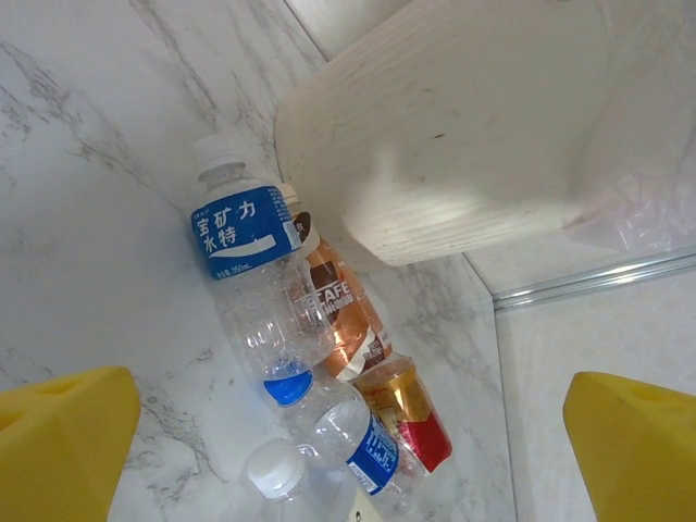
<question>In this photo, is the blue label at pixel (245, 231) on the right or the left side of the gripper?
[a] left
[b] right</question>
<answer>a</answer>
<question>Work out the camera-relative left/right, up/down and forward/back move that takes the white-capped bottle at pixel (266, 301) to the spot where the blue label at pixel (245, 231) is.
[a] left: 1.2 cm, then up: 4.3 cm, then back: 0.6 cm
[b] left: 1.2 cm, then down: 4.3 cm, then back: 0.6 cm</question>
<answer>a</answer>
